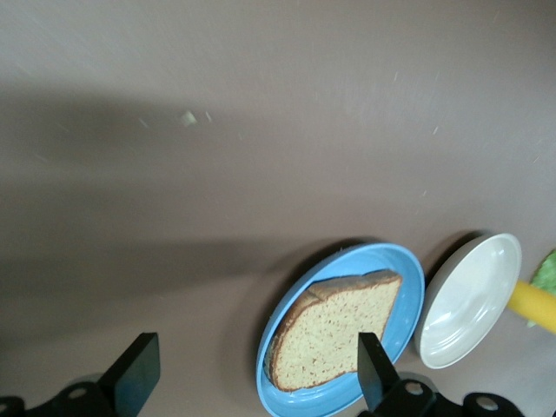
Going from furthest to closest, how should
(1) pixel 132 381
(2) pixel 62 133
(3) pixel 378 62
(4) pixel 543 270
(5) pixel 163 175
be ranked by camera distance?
(4) pixel 543 270 > (3) pixel 378 62 > (5) pixel 163 175 > (2) pixel 62 133 > (1) pixel 132 381

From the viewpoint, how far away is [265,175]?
9.49 inches

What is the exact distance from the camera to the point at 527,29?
333mm

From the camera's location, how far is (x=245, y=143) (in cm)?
22.5

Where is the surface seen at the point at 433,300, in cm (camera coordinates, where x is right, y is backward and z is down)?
(17.1, -37.5, 9.8)

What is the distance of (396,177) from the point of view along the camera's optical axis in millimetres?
311

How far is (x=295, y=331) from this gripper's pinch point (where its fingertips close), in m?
0.130

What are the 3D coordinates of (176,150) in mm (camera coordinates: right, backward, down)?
(-63, -203, -37)

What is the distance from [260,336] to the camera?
0.297 m

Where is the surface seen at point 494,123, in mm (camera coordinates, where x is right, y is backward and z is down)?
(231, -361, -96)

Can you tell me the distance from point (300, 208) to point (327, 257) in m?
0.064

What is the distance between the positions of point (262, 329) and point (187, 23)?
0.239 meters

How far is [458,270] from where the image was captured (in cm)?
42.5

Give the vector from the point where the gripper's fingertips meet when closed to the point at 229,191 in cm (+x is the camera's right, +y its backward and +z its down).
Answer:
(-2.5, -6.7, -7.6)

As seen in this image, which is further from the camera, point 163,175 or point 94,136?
point 163,175

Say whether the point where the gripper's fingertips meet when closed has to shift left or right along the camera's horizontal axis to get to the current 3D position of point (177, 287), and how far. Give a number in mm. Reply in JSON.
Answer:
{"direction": "left", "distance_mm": 62}

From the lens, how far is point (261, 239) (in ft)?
0.849

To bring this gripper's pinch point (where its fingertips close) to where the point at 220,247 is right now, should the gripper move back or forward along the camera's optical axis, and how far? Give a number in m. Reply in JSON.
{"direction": "forward", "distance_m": 0.079}

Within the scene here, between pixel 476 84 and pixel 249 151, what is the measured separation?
0.245 metres

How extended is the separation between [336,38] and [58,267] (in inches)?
9.01

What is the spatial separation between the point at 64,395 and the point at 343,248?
0.800 ft

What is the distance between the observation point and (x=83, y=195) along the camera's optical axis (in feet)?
0.611

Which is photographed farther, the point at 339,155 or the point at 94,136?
the point at 339,155

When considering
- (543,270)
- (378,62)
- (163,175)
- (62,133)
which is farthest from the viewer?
(543,270)

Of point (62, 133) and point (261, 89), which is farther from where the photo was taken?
point (261, 89)

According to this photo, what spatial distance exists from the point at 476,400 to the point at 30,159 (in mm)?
213

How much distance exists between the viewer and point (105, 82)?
0.568 feet
